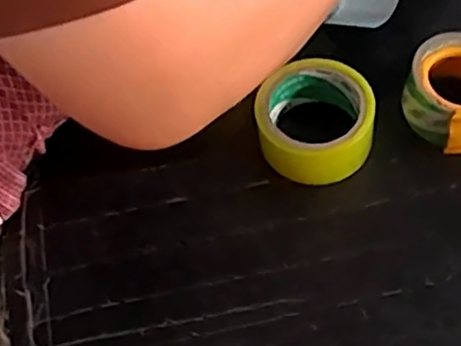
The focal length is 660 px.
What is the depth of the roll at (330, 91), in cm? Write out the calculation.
Edge pixels: (314, 58), (314, 185)
True size ≈ 10.7 cm
Apparent size = 185 − 58 = 127 px
Depth = focal length × true size / apparent size = 660 × 10.7 / 127 = 55.6 cm
